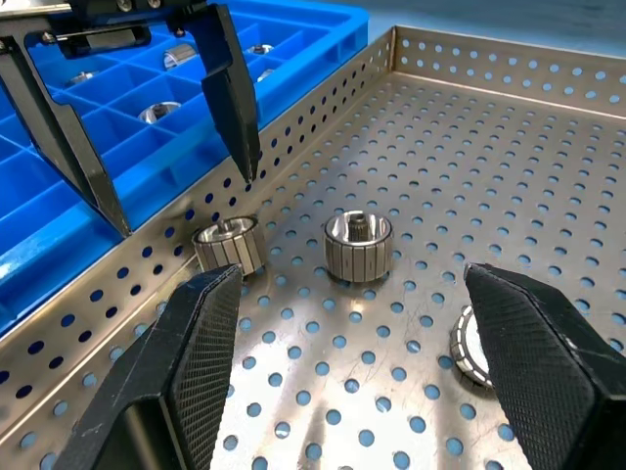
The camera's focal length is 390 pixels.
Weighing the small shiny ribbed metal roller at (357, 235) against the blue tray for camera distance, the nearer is the blue tray.
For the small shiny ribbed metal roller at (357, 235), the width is 3.3 cm.
